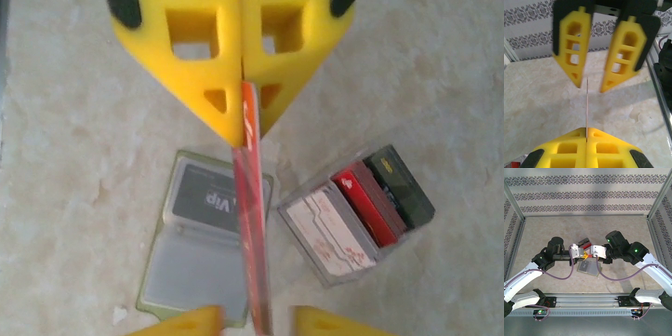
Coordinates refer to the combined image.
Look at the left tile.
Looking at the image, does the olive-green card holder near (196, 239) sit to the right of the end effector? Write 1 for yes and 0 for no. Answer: 0
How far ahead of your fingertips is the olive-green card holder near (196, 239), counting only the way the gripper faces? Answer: 22.6 cm
